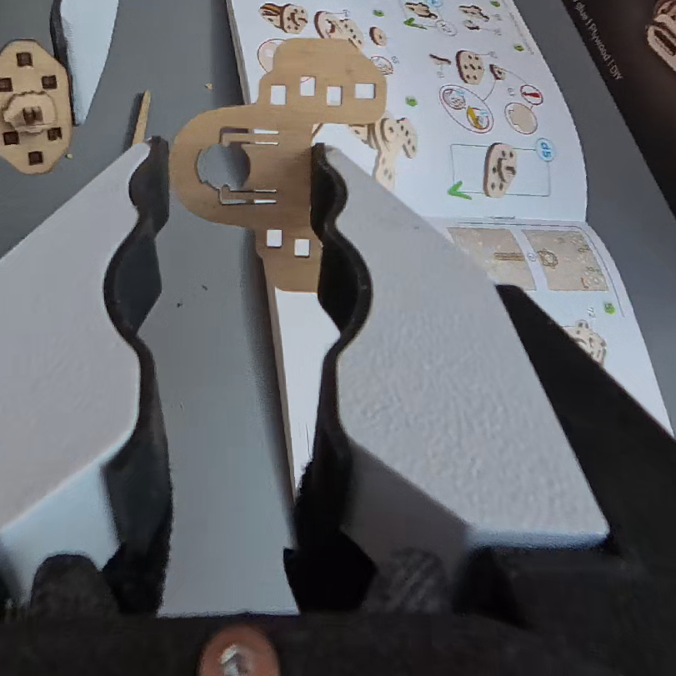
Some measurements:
Please report the distance between the lens and the open instruction booklet at [472, 61]. Measure in centimeters.

Approximately 27.1 cm.

Identify whichever of pixel [525, 108] and the oval plate at [22, 95] lies farther from the camera.

Pixel [525, 108].

From the camera, how far is the flat wooden plate at [281, 182], in centimeters?

Approximately 14.5 cm.

